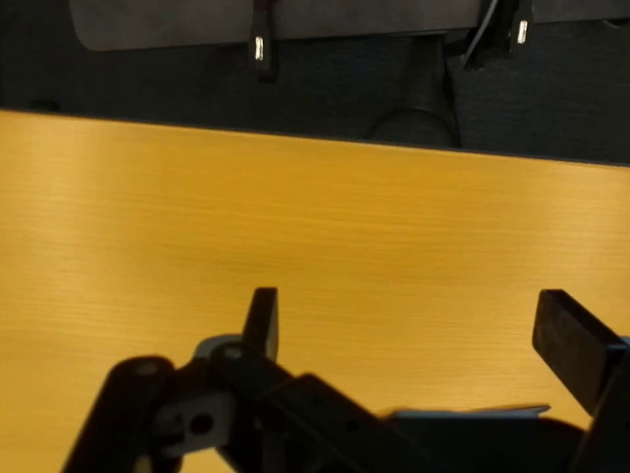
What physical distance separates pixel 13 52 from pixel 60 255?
1185mm

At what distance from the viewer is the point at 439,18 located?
1.489ft

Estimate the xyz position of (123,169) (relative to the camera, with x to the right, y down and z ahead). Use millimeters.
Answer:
(-160, -56, 402)

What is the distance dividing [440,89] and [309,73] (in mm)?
367

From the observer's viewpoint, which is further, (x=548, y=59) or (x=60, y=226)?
(x=548, y=59)

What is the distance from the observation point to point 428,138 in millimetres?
1374

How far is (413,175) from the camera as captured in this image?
40.6 centimetres

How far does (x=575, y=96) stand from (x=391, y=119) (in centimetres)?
51.9

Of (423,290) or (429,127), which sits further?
(429,127)

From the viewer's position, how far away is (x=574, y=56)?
1323 millimetres

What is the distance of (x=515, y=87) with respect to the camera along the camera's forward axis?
52.85 inches

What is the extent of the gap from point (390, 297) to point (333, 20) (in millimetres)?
264

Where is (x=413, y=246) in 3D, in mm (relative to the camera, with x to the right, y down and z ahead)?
(87, 8, 426)

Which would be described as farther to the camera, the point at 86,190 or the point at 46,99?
the point at 46,99

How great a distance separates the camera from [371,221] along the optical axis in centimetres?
41.9

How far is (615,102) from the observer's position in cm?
135.8

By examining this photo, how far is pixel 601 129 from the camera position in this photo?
1.378 m

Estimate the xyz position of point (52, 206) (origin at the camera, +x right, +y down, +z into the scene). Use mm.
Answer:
(-223, -25, 412)

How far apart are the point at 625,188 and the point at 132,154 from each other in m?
0.417

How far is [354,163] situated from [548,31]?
46.89 inches

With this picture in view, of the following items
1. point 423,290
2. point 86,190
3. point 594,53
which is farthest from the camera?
point 594,53

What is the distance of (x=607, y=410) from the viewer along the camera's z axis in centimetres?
8.8

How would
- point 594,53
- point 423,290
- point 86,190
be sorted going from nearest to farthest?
point 86,190
point 423,290
point 594,53
